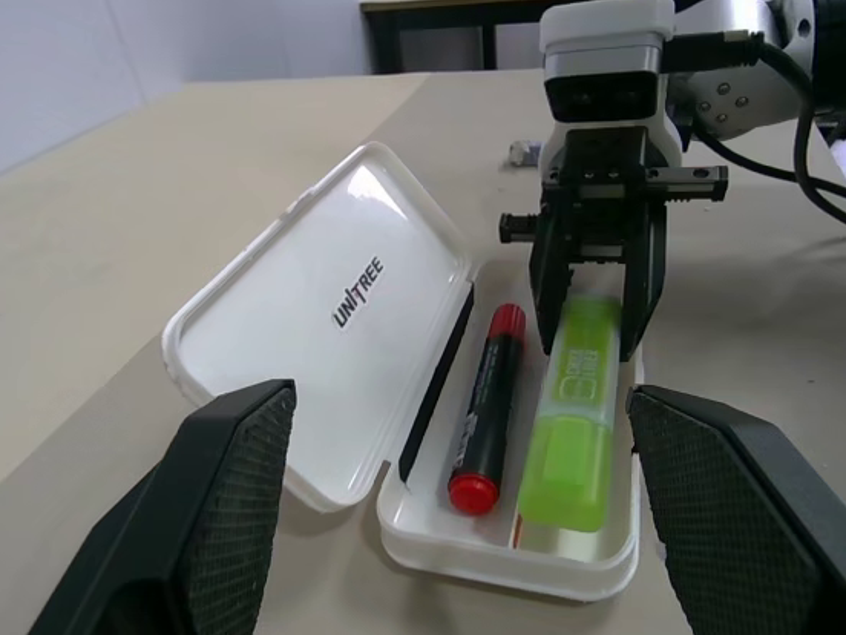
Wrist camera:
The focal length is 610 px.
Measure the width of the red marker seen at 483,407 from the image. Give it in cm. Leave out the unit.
1.6
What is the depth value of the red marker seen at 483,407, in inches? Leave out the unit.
9.7
